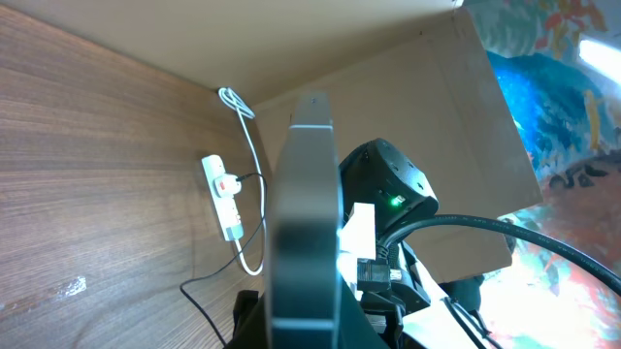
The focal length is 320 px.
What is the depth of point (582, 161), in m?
2.048
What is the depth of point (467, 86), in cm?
95.6
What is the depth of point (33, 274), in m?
0.344
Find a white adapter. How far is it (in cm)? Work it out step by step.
Position in the image: (225, 187)
Edge pixels: (215, 155), (240, 237)
Span in the image = √((240 - 215)² + (237 - 155)²) = 86 px
Actual span ≈ 20.4 cm
Depth = focal length × actual span / span in the image = 320 × 20.4 / 86 = 75.9 cm
